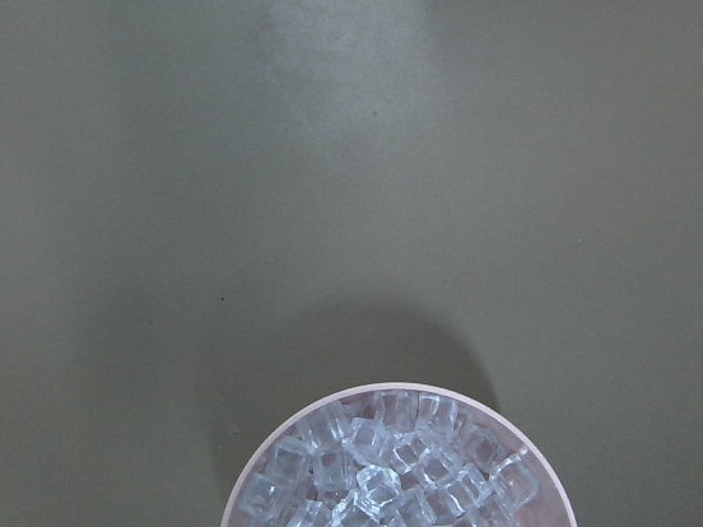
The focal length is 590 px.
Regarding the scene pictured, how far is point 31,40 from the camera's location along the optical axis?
0.437 m

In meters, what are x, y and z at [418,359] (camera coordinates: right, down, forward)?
(0.048, 0.068, 0.417)

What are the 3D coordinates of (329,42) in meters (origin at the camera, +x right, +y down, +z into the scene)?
(-0.016, -0.161, 0.429)

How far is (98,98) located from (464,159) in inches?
10.62

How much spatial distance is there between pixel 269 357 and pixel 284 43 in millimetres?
227

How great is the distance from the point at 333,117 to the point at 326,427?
0.219 m

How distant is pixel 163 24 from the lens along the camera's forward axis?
0.434 metres

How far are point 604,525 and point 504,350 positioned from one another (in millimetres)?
139

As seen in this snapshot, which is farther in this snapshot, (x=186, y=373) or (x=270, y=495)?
(x=186, y=373)

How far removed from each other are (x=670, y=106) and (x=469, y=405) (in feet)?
0.882

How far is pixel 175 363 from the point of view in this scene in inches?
16.66

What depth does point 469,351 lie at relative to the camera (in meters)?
0.416

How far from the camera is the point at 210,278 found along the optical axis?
425mm

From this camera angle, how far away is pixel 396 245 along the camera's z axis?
421 mm

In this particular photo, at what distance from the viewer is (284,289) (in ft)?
1.387

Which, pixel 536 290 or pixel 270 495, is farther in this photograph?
pixel 536 290

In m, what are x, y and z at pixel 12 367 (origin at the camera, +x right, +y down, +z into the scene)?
(-0.244, 0.075, 0.427)

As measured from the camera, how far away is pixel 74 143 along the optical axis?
43.3 centimetres

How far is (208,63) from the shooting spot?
43.2 cm

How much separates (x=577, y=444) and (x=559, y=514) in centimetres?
9.8
